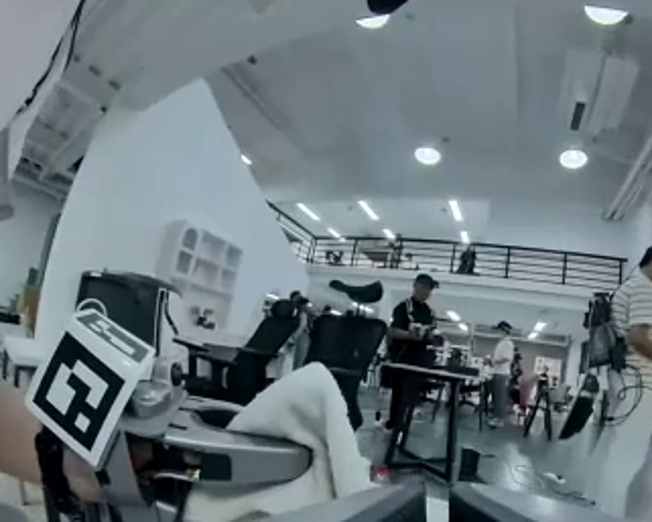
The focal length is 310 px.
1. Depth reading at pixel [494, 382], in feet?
roughly 12.7 feet
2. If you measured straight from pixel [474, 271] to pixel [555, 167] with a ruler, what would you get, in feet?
roughly 10.3 feet
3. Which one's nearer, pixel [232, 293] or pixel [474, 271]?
pixel [232, 293]
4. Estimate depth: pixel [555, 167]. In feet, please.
roughly 18.3 feet
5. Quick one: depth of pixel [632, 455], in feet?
roughly 2.5 feet
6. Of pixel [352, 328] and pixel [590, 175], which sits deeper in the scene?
pixel [590, 175]
